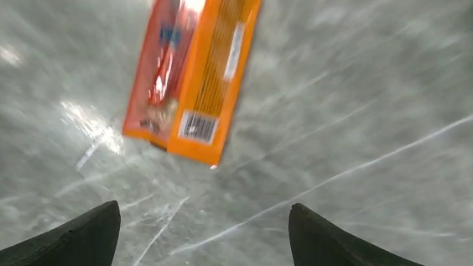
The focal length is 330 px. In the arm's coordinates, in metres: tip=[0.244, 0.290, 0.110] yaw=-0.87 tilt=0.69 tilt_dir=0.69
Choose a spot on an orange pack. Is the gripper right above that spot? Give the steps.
Orange pack: at (202, 21)
Going straight down, the gripper lands at: (207, 170)
Error right in the image ≈ -0.002 m
Error up in the image ≈ 0.100 m
Image right, in the arm's axes = (cos(yaw), sin(yaw)) = (cos(-0.87), sin(-0.87)) = (0.645, -0.764)
Image up, in the arm's axes = (-sin(yaw), cos(yaw)) = (0.764, 0.645)
Move = error right · image right + error up · image up = -0.002 · (0.645, -0.764) + 0.100 · (0.764, 0.645) = (0.075, 0.066) m
New position = tip + move = (0.244, 0.290) + (0.075, 0.066) = (0.319, 0.356) m
Distance to move = √(0.075² + 0.066²) = 0.100 m
Lined up (within 0.02 m)? 0.100 ≥ 0.02, so no
